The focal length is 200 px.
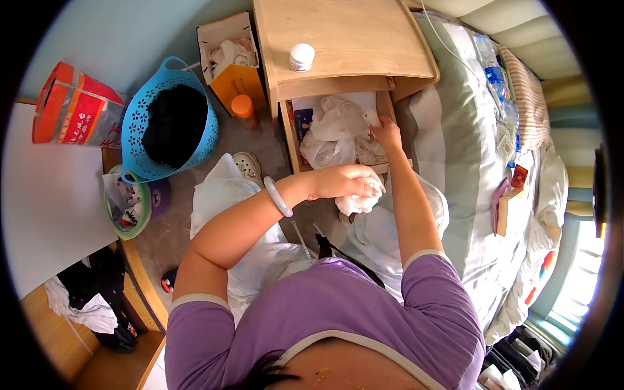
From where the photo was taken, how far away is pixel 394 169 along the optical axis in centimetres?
39.7

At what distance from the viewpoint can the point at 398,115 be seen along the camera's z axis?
56.9 cm

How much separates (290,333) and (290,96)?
1.801 ft

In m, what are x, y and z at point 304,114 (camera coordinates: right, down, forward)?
(0.002, -0.255, 0.608)

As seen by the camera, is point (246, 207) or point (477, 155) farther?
point (477, 155)

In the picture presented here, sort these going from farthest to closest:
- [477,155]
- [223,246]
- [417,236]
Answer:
[477,155], [417,236], [223,246]

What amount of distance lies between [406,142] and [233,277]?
0.622 m

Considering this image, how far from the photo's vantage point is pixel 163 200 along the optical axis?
0.729 meters

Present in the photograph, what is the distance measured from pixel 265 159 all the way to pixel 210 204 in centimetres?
51.3

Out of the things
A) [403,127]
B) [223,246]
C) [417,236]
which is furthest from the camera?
[403,127]

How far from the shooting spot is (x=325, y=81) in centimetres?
50.6

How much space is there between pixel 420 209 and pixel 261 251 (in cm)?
30.5

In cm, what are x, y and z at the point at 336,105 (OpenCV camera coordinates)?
(9.7, -26.1, 54.3)

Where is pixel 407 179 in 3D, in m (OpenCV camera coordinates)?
(0.206, -0.029, 0.359)

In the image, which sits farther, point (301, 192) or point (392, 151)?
point (392, 151)

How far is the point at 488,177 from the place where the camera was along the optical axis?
36.4 centimetres

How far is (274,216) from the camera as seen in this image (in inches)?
11.16

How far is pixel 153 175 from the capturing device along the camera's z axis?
0.510m

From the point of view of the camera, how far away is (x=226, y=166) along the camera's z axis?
1.473ft

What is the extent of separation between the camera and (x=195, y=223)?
31.2 centimetres

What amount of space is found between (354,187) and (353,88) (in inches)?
15.69

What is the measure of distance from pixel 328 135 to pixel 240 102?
0.911ft
